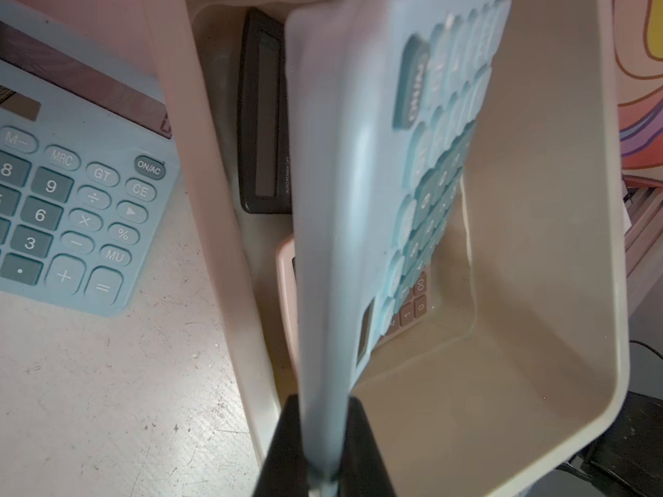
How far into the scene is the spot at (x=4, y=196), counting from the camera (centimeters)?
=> Roughly 18.1 centimeters.
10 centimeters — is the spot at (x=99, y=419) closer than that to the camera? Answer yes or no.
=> No.
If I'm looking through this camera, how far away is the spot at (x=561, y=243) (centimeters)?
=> Roughly 22.9 centimeters.
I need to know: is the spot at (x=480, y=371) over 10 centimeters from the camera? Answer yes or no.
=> Yes.
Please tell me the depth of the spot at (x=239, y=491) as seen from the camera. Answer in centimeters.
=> Roughly 28.4 centimeters.
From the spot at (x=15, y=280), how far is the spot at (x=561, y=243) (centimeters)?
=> Roughly 34.0 centimeters.
